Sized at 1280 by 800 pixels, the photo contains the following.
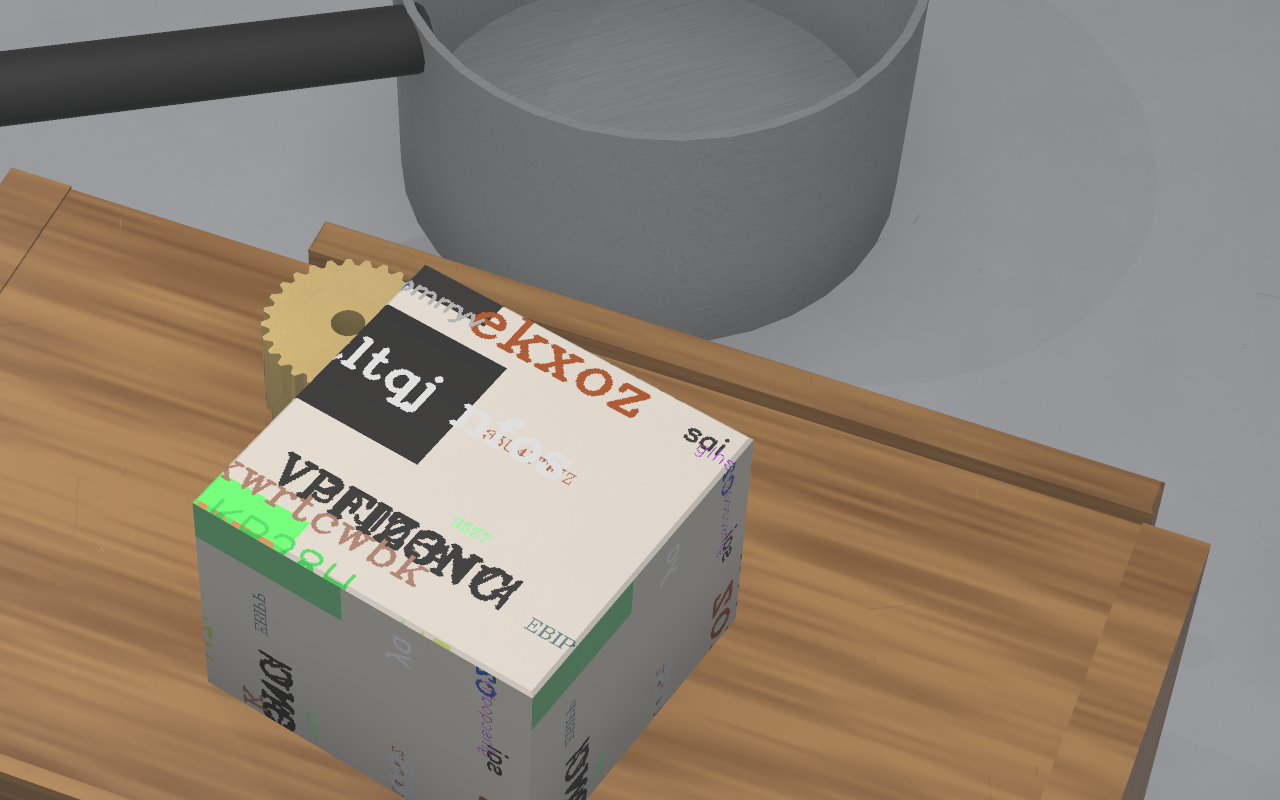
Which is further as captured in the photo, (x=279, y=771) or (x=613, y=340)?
(x=613, y=340)

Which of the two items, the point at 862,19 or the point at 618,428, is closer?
the point at 618,428

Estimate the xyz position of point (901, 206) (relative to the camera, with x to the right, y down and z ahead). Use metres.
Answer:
(0.086, -0.064, 1.188)

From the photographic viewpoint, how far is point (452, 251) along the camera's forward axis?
1.157m

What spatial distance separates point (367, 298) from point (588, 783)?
0.129 m

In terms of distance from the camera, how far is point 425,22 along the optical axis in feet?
3.615

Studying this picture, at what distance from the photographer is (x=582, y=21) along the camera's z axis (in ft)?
4.045

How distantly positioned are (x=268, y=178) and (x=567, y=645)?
1.684 ft

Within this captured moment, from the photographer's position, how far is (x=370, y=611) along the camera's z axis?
0.705 metres

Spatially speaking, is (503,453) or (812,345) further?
(812,345)

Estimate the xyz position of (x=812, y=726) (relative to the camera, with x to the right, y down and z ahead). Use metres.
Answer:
(0.037, 0.069, 0.764)

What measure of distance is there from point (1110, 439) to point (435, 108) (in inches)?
9.23

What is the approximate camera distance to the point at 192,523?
2.601ft

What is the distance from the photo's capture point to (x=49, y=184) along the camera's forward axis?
2.808 feet

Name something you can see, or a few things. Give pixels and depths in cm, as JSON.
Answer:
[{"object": "box", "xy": [471, 554], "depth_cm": 71.1}]

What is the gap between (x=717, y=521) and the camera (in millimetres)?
739

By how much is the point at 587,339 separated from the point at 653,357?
20 millimetres

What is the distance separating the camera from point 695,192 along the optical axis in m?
1.090
